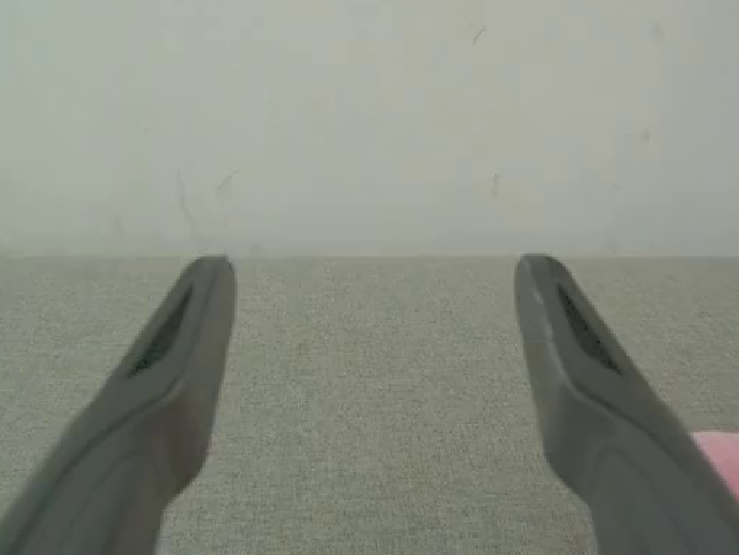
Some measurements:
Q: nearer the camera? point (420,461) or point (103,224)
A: The nearer one is point (420,461).
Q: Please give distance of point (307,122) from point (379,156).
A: Approximately 6.6 cm.
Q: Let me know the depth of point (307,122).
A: It's 57.4 cm away.
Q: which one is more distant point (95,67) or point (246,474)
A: Farther: point (95,67)
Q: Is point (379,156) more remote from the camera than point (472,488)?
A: Yep.
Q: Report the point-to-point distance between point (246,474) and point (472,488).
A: Close to 8.6 cm.
